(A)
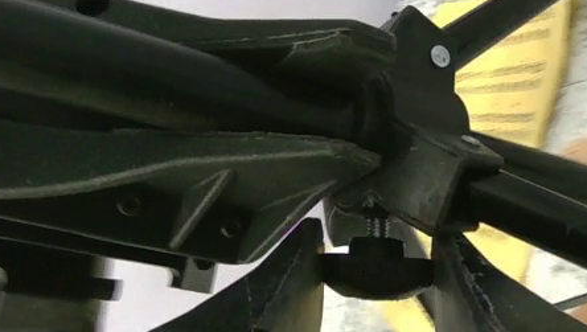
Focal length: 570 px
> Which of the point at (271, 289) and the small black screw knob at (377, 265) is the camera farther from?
the small black screw knob at (377, 265)
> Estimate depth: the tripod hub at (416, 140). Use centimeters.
13.1 cm
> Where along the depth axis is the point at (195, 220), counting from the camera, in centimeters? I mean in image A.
15.9 cm
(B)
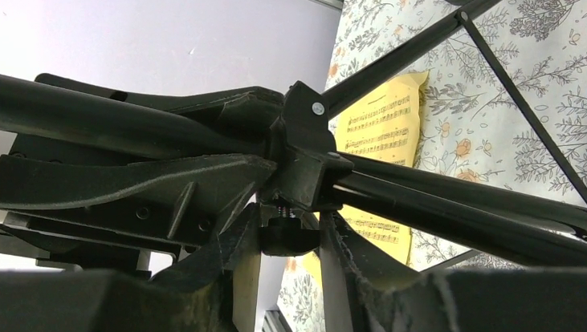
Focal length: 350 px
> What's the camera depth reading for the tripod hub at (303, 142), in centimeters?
13.5 cm
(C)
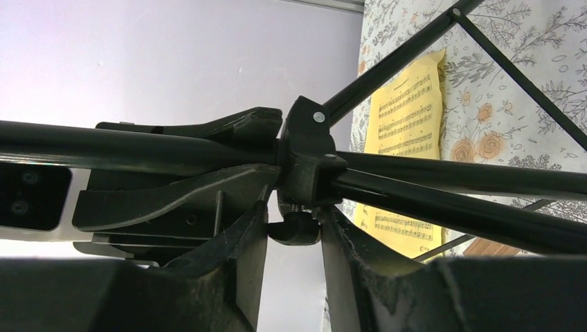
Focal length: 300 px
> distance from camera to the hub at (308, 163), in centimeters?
14.5 cm
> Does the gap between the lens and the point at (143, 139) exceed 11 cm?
yes
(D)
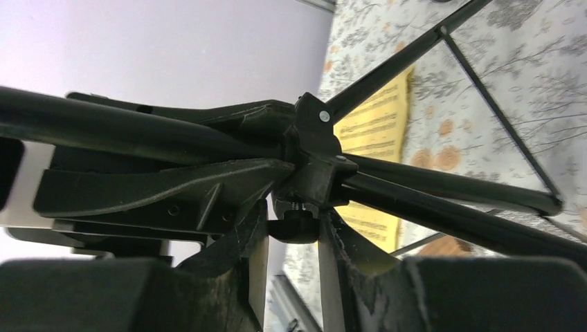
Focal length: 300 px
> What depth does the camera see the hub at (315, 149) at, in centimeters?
14.8 cm
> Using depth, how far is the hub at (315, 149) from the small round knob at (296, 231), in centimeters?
4.0 cm
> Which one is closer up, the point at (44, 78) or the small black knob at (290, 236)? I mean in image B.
the small black knob at (290, 236)
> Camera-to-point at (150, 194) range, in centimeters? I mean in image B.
15.0 cm
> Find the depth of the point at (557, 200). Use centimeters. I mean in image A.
12.4 cm
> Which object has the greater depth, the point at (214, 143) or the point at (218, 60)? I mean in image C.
the point at (218, 60)
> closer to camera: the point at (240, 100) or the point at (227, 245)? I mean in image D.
the point at (227, 245)
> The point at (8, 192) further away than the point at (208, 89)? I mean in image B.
no
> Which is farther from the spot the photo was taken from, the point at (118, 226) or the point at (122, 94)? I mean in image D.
the point at (122, 94)
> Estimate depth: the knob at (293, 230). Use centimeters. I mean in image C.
14.3 cm
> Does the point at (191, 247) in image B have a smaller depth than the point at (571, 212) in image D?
yes
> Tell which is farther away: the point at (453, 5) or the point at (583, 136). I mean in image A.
the point at (453, 5)
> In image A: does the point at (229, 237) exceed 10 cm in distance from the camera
yes
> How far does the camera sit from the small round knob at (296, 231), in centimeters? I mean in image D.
13.8 cm
